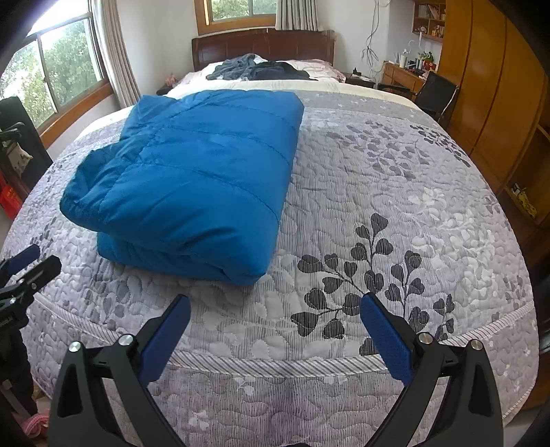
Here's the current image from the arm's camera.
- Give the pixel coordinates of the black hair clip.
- This image doesn't seem to have a black hair clip in it.
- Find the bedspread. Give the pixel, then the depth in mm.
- (395,213), 237 mm
